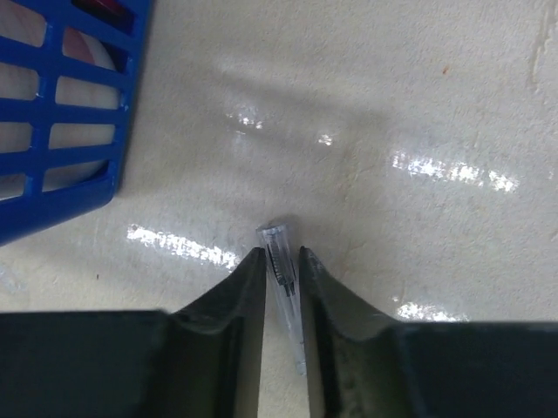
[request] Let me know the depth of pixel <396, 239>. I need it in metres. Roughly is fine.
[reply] 0.14 metres.
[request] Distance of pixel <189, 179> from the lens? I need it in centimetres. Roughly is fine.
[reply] 16 centimetres.
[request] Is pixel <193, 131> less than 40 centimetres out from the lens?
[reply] Yes.
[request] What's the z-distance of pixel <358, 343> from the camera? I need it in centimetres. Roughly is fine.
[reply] 4 centimetres.
